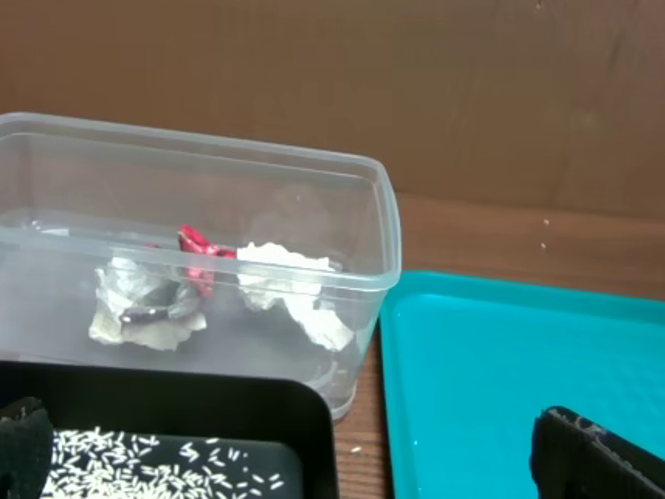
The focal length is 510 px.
(1) So how far away from us is the spot at x=510, y=471 in this picture?
A) 6.2 inches
B) 11.5 inches
C) 21.3 inches
Solution: B
(2) I'm checking: the spot at x=507, y=5 further than 9 inches from the camera?
A) Yes
B) No
Solution: A
(3) Where along the depth axis is the spot at x=577, y=228, counting from the camera?
A) 24.0 inches
B) 78.0 inches
C) 43.3 inches
D) 13.3 inches
Solution: A
(4) Is the spot at x=318, y=360 less than 26 inches away from where the picture was taken?
A) No
B) Yes
Solution: B
(5) Please compute the straight-line distance between the spot at x=577, y=228 and the spot at x=110, y=341.
A) 9.2 inches
B) 21.0 inches
C) 6.1 inches
D) 13.9 inches
Solution: B
(6) Work out which of the spot at x=110, y=341 and the spot at x=155, y=70 is closer to the camera.
A) the spot at x=110, y=341
B) the spot at x=155, y=70
Solution: A
